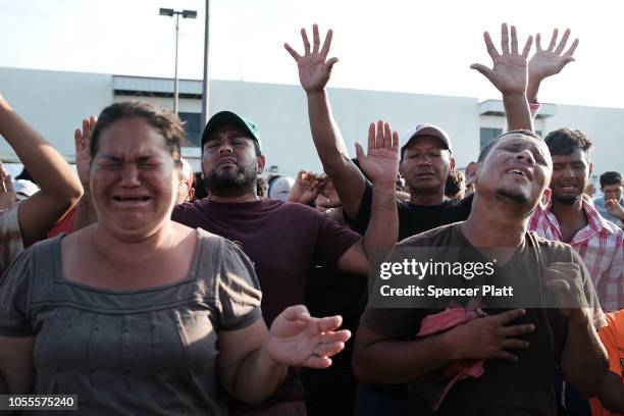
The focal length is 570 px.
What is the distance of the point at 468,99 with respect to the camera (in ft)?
96.8

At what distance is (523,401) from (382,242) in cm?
93

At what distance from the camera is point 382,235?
2650 mm

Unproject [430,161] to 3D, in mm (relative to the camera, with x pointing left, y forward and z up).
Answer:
(-711, 3414, 278)

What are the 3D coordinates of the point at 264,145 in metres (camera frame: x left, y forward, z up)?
(2.17, 26.12, 2.87)

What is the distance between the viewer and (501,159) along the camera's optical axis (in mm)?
2369

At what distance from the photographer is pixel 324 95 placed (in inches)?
125

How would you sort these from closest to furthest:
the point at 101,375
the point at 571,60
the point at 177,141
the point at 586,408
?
1. the point at 101,375
2. the point at 177,141
3. the point at 586,408
4. the point at 571,60

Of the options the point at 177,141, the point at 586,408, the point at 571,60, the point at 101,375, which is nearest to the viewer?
the point at 101,375

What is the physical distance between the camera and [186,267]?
6.01ft

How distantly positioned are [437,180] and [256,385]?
6.15ft

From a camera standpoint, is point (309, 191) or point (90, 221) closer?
point (90, 221)

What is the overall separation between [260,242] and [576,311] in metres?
1.33

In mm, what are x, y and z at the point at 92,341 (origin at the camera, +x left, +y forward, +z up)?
(633, 1643, -383)

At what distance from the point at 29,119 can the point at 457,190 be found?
2436cm

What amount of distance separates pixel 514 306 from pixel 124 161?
1443 mm

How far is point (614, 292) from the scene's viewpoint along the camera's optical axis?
323 cm

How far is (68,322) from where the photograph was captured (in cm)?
167

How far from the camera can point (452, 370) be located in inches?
79.0

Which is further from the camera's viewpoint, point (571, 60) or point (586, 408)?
point (571, 60)

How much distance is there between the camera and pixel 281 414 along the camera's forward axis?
2.27 meters

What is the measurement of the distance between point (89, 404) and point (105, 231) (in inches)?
21.2
